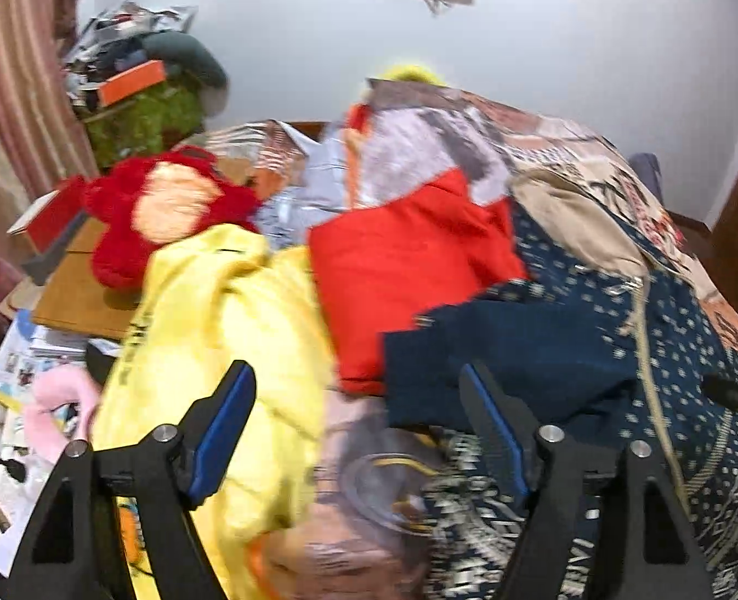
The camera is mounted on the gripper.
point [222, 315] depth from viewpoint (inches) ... 11.7
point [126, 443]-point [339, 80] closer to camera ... point [126, 443]
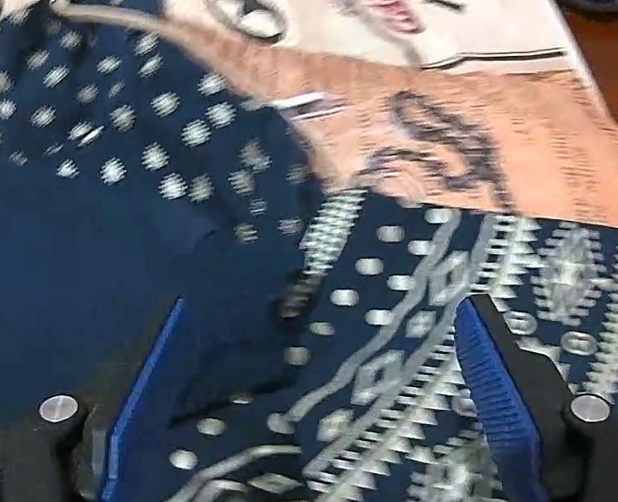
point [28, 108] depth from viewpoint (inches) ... 9.8
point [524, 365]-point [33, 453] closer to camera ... point [33, 453]
